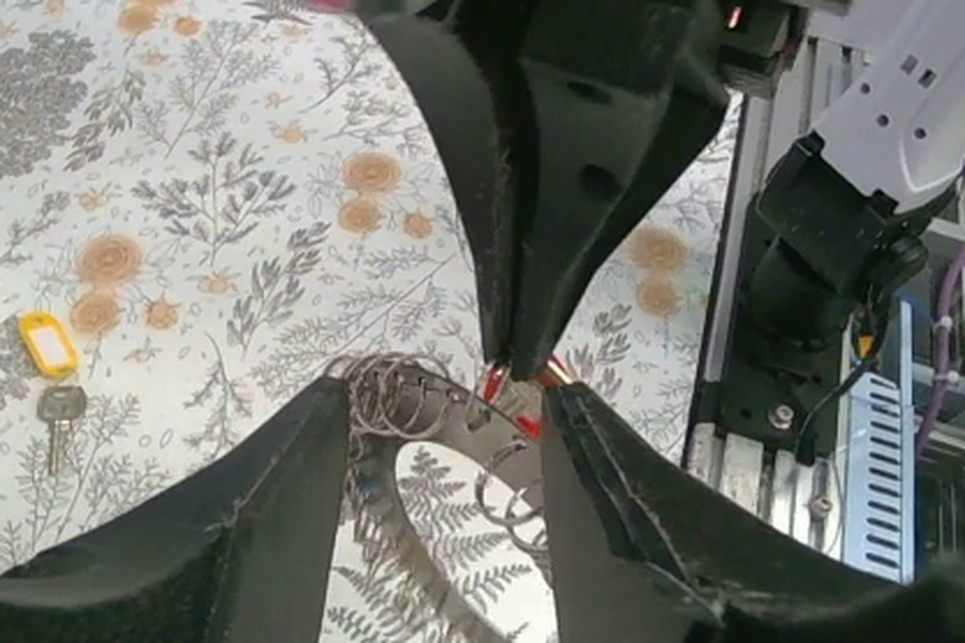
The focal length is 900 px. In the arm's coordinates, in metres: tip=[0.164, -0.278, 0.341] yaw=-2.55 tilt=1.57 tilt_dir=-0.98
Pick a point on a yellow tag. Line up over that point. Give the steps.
Yellow tag: at (47, 338)
Spot straight below the gripper: (438, 399)
Offset right in the image ≈ -0.198 m
Offset up in the image ≈ 0.227 m
Image right, in the arm's axes = (cos(yaw), sin(yaw)) = (cos(-2.55), sin(-2.55)) = (-0.830, -0.558)
Image up, in the arm's axes = (-sin(yaw), cos(yaw)) = (0.558, -0.830)
Move = offset right × image right + offset up × image up = -0.198 × (-0.830, -0.558) + 0.227 × (0.558, -0.830) = (0.291, -0.078) m
Goal = tip + move = (0.164, -0.278) + (0.291, -0.078) = (0.455, -0.356) m
Length of the move = √(0.291² + (-0.078)²) = 0.301 m
Lined up to begin with (within 0.02 m)? 0.301 ≥ 0.02, so no
